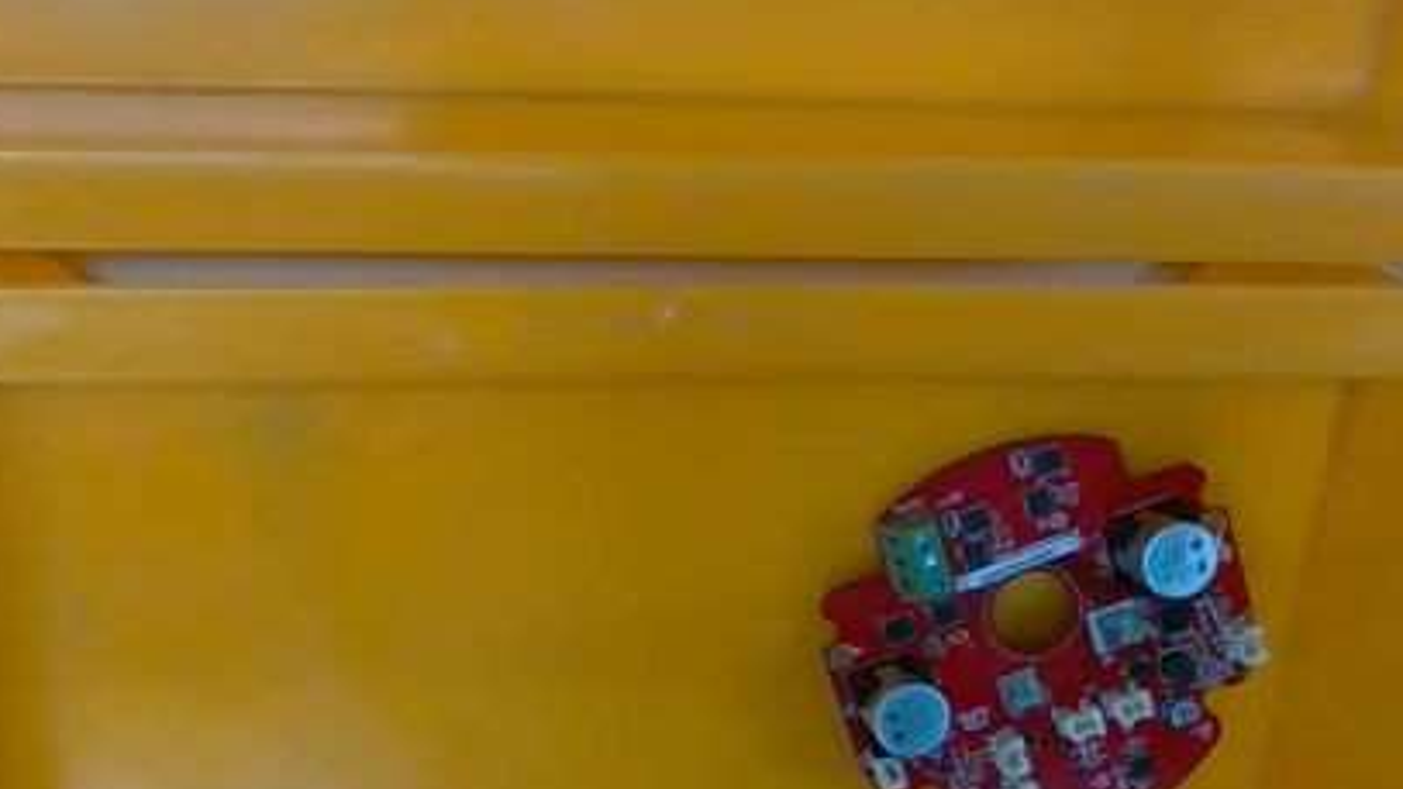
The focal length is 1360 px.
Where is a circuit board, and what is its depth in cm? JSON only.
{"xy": [1042, 635], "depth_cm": 29.9}
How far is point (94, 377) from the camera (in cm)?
20.5
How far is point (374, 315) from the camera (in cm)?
20.4
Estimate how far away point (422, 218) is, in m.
0.200
